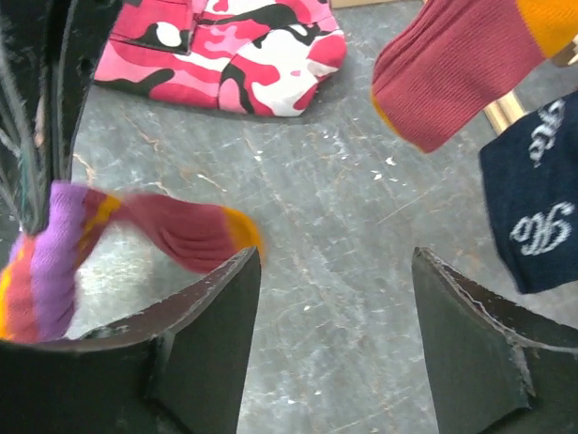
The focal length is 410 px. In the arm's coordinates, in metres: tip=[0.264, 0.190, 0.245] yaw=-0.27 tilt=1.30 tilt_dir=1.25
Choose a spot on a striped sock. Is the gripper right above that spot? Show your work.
Striped sock: at (48, 255)
Where the gripper would land: (292, 333)
Error right in the picture ≈ -0.124 m
Error up in the picture ≈ 0.008 m
Picture right, in the arm's axes = (cos(yaw), sin(yaw)) = (cos(-0.27), sin(-0.27)) = (0.964, -0.267)
Picture up, in the arm's axes = (-sin(yaw), cos(yaw)) = (0.267, 0.964)
Move = error right × picture right + error up × picture up = -0.124 × (0.964, -0.267) + 0.008 × (0.267, 0.964) = (-0.117, 0.041) m
New position = tip + move = (0.264, 0.190) + (-0.117, 0.041) = (0.147, 0.231) m
Length of the move = √((-0.117)² + 0.041²) = 0.124 m
Lined up (within 0.02 m)? 0.124 ≥ 0.02, so no
